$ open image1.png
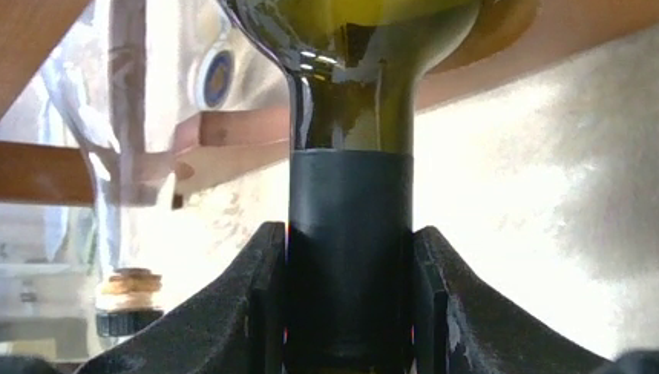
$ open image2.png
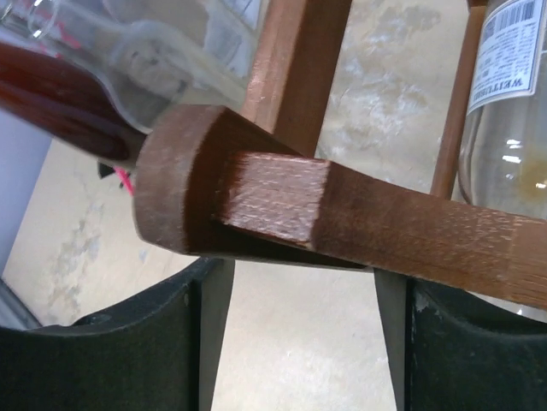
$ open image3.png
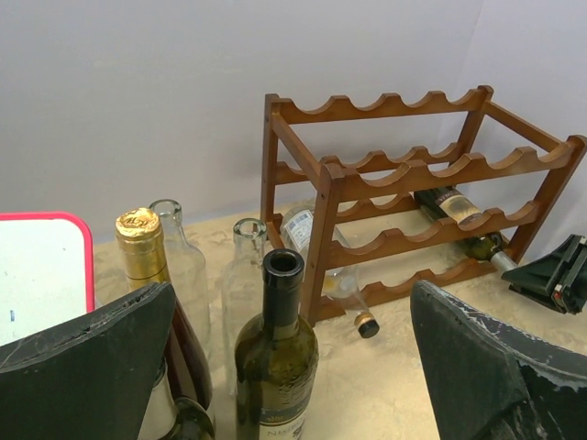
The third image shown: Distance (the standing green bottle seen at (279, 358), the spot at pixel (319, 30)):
53.7 cm
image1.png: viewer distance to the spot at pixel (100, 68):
30.4 cm
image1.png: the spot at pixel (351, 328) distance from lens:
12.5 cm
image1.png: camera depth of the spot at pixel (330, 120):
12.8 cm
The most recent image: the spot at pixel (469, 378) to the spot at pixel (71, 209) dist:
67.9 cm
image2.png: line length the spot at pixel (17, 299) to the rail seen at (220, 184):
73.2 cm
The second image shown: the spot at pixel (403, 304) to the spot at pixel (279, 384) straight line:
28.6 cm
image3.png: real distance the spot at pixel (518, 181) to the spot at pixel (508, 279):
26.8 cm
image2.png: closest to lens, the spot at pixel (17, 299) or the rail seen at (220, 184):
The rail seen at (220, 184)
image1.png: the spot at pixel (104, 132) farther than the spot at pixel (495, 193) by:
10.7 cm
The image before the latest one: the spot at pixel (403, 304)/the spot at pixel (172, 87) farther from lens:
The spot at pixel (172, 87)
